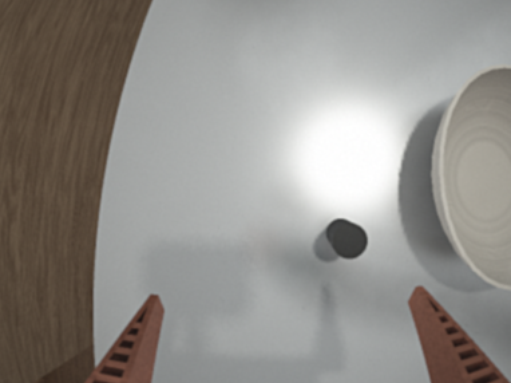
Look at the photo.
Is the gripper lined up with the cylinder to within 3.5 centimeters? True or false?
False
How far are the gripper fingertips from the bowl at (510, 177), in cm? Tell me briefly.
roughly 25.6 centimeters
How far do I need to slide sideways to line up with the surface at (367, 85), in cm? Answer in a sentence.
My estimate is 8.2 centimeters right.
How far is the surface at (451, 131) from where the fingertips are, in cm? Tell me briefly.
About 20.3 centimeters straight-line.
